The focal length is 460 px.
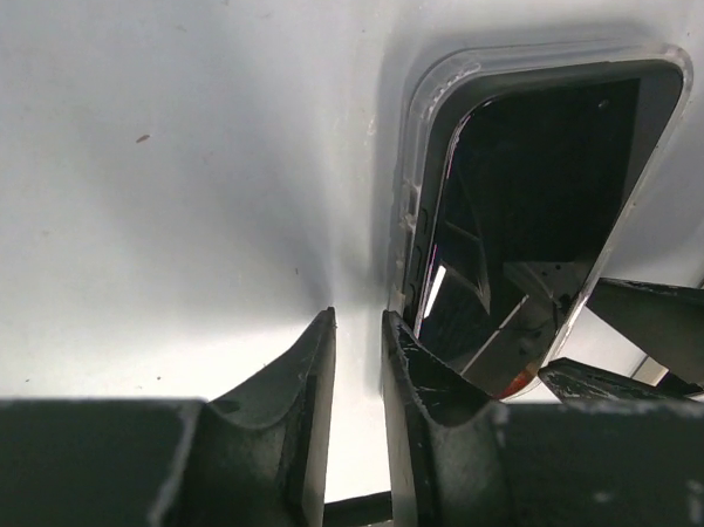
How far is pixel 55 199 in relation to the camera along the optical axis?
0.11 m

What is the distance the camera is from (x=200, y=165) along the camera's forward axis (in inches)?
4.40

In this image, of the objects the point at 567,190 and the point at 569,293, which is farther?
the point at 569,293

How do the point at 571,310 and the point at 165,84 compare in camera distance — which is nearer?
the point at 165,84

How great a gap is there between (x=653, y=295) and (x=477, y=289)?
0.07 m

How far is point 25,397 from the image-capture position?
0.14 m

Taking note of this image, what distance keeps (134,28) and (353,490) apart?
0.25 metres

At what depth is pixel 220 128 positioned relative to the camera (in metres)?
0.11

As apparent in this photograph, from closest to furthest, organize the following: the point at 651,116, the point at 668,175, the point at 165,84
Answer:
1. the point at 165,84
2. the point at 651,116
3. the point at 668,175

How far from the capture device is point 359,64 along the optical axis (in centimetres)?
10.6

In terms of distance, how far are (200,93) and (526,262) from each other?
0.344 feet

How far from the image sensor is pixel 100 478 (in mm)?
31

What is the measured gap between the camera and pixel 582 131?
0.383 ft

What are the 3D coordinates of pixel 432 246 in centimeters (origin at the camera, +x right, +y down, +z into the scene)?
(2.3, -0.5, 13.1)

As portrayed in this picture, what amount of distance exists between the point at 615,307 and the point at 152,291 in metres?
0.17

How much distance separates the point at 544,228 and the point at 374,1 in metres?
0.08

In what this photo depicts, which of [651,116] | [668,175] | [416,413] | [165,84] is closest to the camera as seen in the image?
[416,413]

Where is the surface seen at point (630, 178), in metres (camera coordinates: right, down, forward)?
(0.082, -0.025, 0.132)

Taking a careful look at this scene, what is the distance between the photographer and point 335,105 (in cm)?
11.1

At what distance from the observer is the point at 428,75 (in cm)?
11.2

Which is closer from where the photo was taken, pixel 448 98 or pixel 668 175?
pixel 448 98

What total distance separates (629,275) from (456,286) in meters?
0.10

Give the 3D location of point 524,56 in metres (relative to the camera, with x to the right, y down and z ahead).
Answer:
(0.043, -0.052, 0.114)
